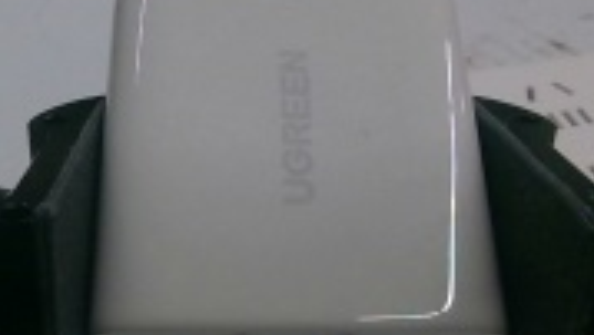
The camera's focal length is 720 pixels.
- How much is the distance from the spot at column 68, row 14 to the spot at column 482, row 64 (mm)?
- About 186mm apart.
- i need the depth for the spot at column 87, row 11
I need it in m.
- Its depth is about 0.317m.
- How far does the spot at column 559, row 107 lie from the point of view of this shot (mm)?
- The depth is 268mm.
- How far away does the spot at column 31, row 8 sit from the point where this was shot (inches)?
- Somewhere near 12.3in.
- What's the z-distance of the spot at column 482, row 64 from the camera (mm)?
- The spot at column 482, row 64 sits about 327mm away.
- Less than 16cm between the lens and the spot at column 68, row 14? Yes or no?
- No.
